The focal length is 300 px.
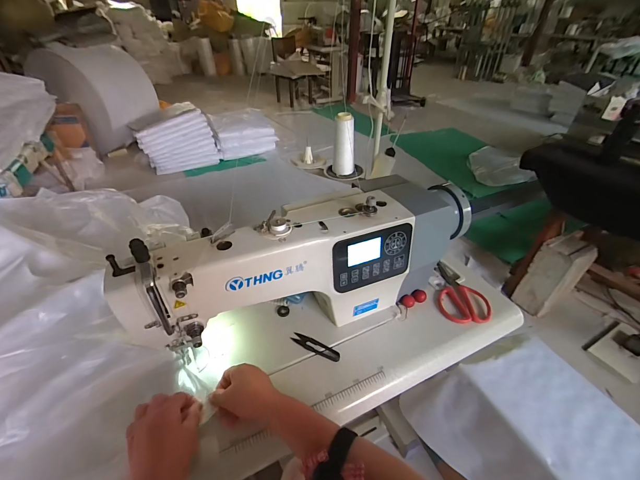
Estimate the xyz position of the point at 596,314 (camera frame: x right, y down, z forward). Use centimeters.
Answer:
(138.7, 37.3, 150.1)

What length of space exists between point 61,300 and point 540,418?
991mm

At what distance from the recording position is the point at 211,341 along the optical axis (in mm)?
567

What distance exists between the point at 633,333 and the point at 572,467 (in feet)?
4.064

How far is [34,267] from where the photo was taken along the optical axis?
732 mm

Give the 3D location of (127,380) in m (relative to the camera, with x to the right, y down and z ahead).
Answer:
(-0.317, 0.231, 0.492)

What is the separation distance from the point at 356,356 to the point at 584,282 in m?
1.740

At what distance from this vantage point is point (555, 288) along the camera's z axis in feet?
4.773

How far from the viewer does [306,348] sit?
557 mm

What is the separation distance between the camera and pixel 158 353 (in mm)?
519

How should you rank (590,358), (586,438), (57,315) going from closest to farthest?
(57,315) → (586,438) → (590,358)

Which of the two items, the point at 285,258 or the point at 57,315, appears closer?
the point at 285,258

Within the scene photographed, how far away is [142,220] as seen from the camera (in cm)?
135.5

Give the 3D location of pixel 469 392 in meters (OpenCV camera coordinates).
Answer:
(0.379, 0.387, 0.758)

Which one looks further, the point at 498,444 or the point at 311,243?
the point at 498,444

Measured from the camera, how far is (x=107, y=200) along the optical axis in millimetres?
1347

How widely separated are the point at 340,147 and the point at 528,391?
2.567 feet

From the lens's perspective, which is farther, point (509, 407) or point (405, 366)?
point (509, 407)

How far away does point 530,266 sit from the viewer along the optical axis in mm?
1486

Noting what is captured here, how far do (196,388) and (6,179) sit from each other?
1.910 metres

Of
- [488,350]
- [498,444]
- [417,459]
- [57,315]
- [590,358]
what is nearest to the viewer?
[57,315]

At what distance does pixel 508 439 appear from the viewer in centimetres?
67.4

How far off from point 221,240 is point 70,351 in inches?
11.63
